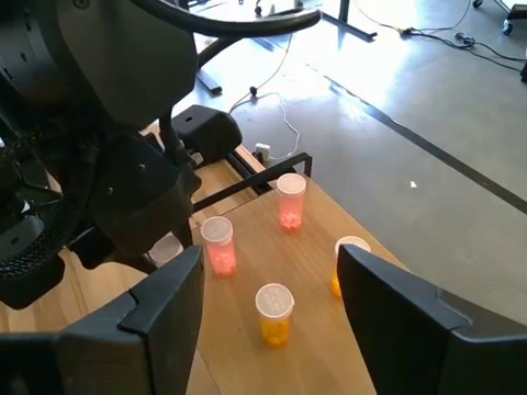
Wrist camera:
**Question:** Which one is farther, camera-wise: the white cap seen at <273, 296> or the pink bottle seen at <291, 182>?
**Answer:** The pink bottle.

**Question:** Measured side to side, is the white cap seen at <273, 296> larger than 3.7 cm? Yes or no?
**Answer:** No.

